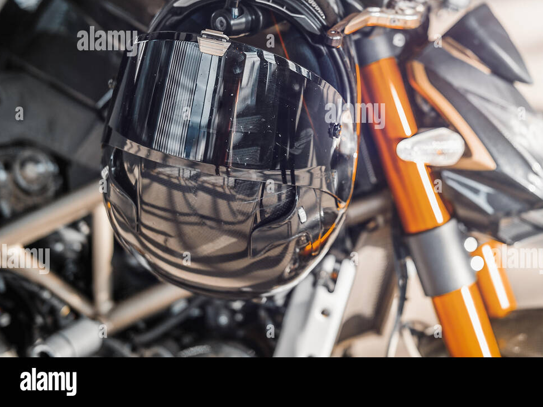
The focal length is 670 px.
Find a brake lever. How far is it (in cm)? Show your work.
Location: (377, 20)
Edge pixels: (325, 35), (424, 9)
Apparent span = √((424 - 325)² + (35 - 9)²) = 102 px
True span ≈ 10.3 cm
Depth = focal length · true span / apparent span = 670 · 10.3 / 102 = 67.7 cm
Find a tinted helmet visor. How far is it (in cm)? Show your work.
Location: (233, 115)
Edge pixels: (118, 82), (355, 148)
Apparent span = √((355 - 118)² + (148 - 82)²) = 246 px
True span ≈ 23.0 cm
Depth = focal length · true span / apparent span = 670 · 23.0 / 246 = 62.6 cm
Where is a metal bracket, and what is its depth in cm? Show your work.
Location: (316, 311)
Edge pixels: (292, 356), (347, 258)
Apparent span = √((347 - 292)² + (356 - 258)²) = 112 px
True span ≈ 13.2 cm
Depth = focal length · true span / apparent span = 670 · 13.2 / 112 = 79.0 cm
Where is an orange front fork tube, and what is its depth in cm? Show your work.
Location: (423, 207)
Edge pixels: (371, 63), (475, 355)
Apparent span = √((475 - 371)² + (355 - 63)²) = 310 px
True span ≈ 34.4 cm
Depth = focal length · true span / apparent span = 670 · 34.4 / 310 = 74.3 cm
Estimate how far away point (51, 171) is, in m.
0.926
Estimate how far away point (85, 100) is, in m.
0.905
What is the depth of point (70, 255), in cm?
95.2
